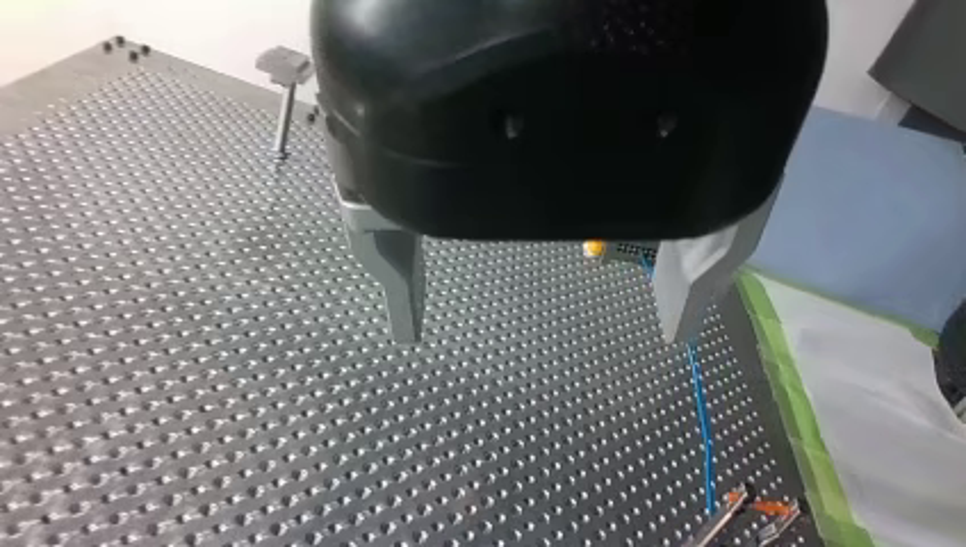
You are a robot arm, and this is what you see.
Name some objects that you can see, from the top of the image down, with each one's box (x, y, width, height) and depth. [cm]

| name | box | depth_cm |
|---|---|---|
| green tape | [743, 264, 196, 85] | 95.7 |
| green tape | [736, 271, 137, 276] | 56.6 |
| white paper sheet | [761, 278, 205, 269] | 70.1 |

